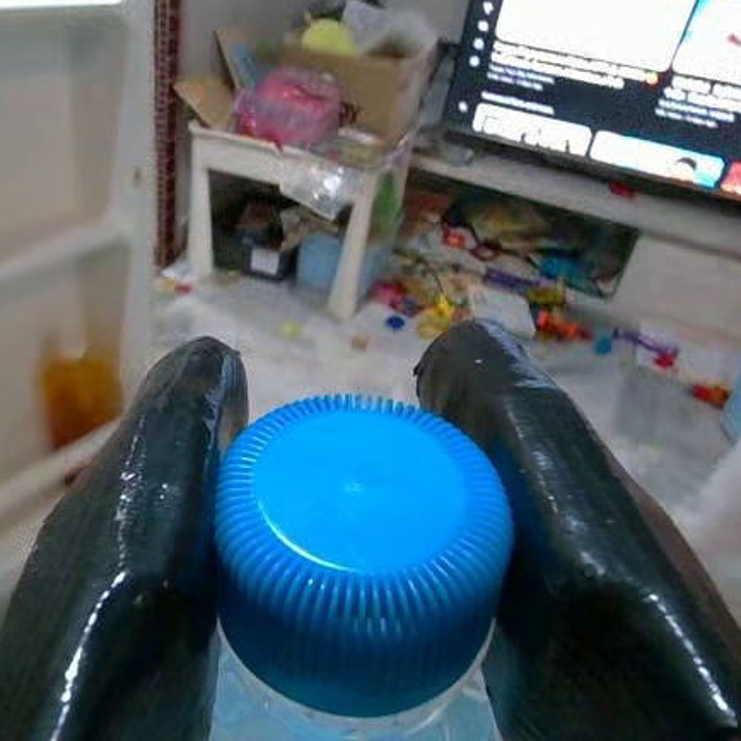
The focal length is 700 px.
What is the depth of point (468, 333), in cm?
9.5
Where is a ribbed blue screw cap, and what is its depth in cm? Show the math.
Location: (359, 530)
Opposite edges: (217, 555), (509, 555)
Span in pixels = 509 - 217 = 292 px
True span: about 2.7 cm
Depth = focal length * true span / span in pixels = 700 * 2.7 / 292 = 6.5 cm
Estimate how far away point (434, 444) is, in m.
0.073
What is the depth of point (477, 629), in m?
0.065
